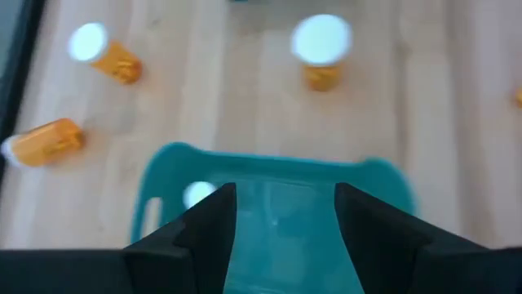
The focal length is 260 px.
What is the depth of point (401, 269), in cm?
6.4
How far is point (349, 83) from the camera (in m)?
0.270
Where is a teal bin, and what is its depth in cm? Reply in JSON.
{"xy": [290, 257], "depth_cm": 25.0}
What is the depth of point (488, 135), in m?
0.233
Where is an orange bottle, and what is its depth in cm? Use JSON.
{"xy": [35, 148], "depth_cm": 30.3}
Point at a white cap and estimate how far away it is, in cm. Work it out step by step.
Pixel: (321, 37)
Edge pixels: (291, 40), (351, 40)
Span in the image = 351 − 291 = 60 px
Actual span ≈ 4.9 cm
Depth = focal length × actual span ÷ span in the image = 260 × 4.9 ÷ 60 = 21.2 cm
